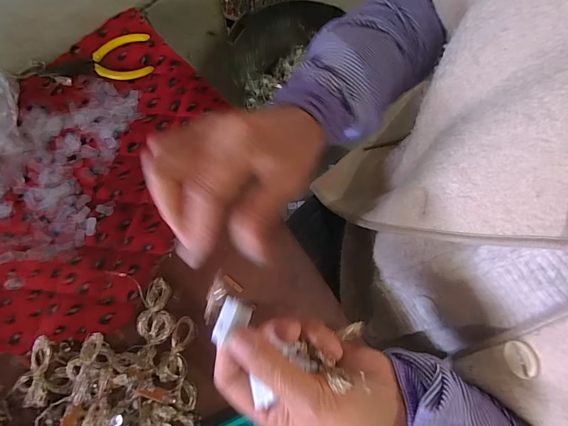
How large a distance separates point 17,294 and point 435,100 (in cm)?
41.4

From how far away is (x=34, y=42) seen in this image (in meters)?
0.338

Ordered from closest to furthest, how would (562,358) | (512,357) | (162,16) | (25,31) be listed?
(562,358) < (512,357) < (25,31) < (162,16)

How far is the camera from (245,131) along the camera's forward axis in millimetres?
206

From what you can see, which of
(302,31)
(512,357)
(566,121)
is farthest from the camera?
(302,31)

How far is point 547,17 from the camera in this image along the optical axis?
192mm

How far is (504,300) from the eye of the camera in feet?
0.797

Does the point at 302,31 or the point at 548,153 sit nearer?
the point at 548,153

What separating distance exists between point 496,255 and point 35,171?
414 millimetres

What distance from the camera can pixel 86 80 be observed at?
353 mm

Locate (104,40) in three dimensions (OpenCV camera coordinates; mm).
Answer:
(-199, -190, 359)

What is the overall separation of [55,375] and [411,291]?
1.113 ft

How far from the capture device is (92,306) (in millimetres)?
303

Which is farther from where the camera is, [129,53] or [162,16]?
[162,16]

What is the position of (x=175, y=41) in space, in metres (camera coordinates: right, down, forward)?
(-0.150, -0.234, 0.453)

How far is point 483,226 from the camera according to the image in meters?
0.230

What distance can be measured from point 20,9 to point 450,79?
388mm

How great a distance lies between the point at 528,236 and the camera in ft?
0.696

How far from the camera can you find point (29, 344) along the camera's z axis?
29.7 centimetres

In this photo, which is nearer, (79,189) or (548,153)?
(548,153)

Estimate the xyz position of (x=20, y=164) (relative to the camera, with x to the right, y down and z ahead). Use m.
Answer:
(-0.272, -0.050, 0.330)

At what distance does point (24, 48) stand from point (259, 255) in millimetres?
345

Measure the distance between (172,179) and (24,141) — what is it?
24.4 cm
